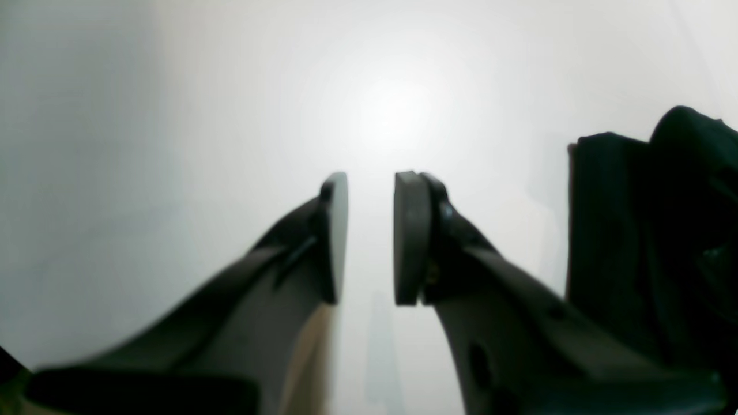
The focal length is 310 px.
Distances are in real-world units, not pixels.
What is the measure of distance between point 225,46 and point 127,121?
2.50 inches

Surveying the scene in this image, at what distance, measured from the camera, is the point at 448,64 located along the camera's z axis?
0.636ft

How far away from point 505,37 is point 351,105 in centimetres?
11.5

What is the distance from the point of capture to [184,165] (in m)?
0.16

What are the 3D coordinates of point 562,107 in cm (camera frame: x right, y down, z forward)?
(12.4, -6.9, 20.6)

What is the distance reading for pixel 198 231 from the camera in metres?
0.16

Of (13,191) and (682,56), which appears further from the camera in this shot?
(682,56)

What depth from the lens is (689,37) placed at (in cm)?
23.8

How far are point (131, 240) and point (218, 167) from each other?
0.178ft

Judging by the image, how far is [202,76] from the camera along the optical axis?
0.17 metres

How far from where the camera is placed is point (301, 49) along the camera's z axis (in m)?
0.18

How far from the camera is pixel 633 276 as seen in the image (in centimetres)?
19.1

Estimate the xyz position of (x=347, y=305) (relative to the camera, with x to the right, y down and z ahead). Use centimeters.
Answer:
(-1.5, 5.1, 16.7)

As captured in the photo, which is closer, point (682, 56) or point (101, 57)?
point (101, 57)

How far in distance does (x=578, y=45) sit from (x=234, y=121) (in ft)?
0.75

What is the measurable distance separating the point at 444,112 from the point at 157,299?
185 mm

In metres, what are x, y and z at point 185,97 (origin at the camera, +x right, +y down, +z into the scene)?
(-0.100, -0.059, 0.164)

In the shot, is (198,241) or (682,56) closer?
(198,241)

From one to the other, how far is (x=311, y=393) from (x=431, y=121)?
0.16 metres

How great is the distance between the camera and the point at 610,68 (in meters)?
0.22

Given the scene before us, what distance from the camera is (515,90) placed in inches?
7.91
